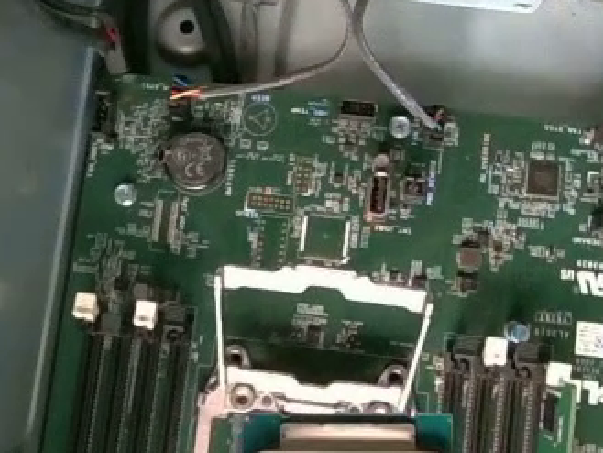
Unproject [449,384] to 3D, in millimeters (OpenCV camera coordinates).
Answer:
(50, 53, 244)

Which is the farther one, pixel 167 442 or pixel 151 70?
pixel 151 70

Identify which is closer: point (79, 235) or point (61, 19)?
point (61, 19)

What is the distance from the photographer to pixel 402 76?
0.28 meters

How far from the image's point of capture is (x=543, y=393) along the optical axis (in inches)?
9.46

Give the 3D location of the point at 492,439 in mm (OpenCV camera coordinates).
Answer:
(64, 71, 243)

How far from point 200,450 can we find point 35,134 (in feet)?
0.39

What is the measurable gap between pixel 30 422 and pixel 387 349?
124mm

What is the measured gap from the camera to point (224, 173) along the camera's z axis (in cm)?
25.8

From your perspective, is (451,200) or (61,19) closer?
(61,19)

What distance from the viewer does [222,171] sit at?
25.5 cm

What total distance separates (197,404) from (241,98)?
109mm

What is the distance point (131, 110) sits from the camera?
263 millimetres

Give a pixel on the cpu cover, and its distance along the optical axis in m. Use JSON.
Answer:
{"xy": [272, 281], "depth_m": 0.237}

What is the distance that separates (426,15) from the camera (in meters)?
0.28

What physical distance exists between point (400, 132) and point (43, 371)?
148 mm

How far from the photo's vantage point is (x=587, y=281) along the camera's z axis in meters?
0.25

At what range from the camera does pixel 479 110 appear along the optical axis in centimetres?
27.3
